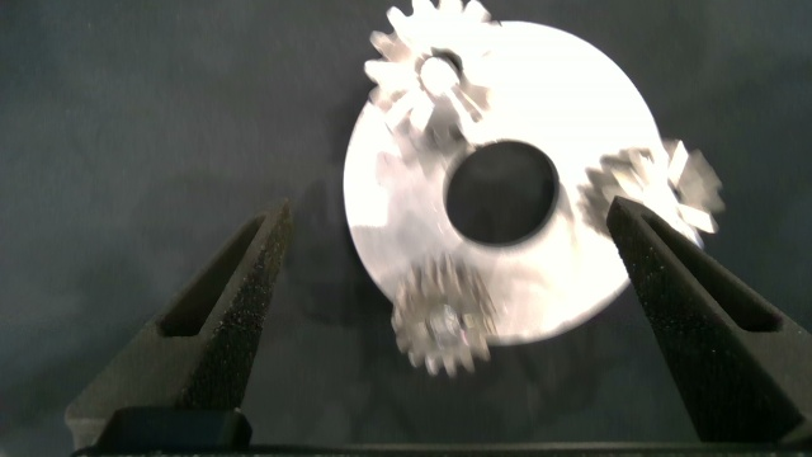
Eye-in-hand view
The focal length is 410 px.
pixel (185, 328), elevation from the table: 11.1 centimeters
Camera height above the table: 18.4 centimeters
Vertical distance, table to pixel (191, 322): 10.9 centimeters
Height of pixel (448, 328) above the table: 2.9 centimeters
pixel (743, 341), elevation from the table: 11.4 centimeters
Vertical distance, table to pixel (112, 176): 0.0 centimeters
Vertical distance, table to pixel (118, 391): 12.8 centimeters
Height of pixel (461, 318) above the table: 2.3 centimeters
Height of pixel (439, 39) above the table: 4.2 centimeters
